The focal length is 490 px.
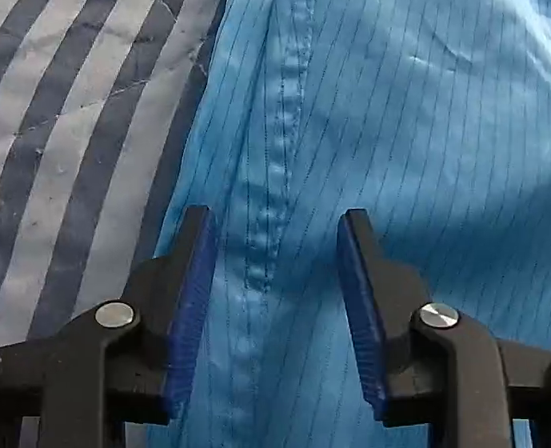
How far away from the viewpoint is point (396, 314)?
8.8 cm

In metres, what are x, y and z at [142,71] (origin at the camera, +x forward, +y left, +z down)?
(0.140, 0.041, -0.046)

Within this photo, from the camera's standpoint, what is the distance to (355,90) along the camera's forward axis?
0.475ft

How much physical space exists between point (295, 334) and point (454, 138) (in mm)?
79

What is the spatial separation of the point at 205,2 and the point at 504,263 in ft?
0.436

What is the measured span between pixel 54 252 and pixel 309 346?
7.2 centimetres

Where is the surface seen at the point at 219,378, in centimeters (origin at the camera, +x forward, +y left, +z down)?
(12.0, 1.4, 4.0)

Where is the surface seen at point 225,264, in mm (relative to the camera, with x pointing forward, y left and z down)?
(128, 13, 11)

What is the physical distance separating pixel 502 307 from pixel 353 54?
0.317 ft

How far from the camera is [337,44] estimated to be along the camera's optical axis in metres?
0.147

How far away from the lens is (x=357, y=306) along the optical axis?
9.9cm

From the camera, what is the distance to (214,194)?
133mm

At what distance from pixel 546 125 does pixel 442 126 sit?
0.046 meters

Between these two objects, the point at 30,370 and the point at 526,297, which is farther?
the point at 526,297

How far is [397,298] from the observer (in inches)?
3.64

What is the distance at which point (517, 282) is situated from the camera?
0.149m

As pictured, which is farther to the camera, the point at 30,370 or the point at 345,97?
the point at 345,97

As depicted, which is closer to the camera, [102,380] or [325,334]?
[102,380]

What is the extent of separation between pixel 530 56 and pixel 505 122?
0.110 ft

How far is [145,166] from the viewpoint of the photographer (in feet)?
0.442

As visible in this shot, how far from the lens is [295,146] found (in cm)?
13.9
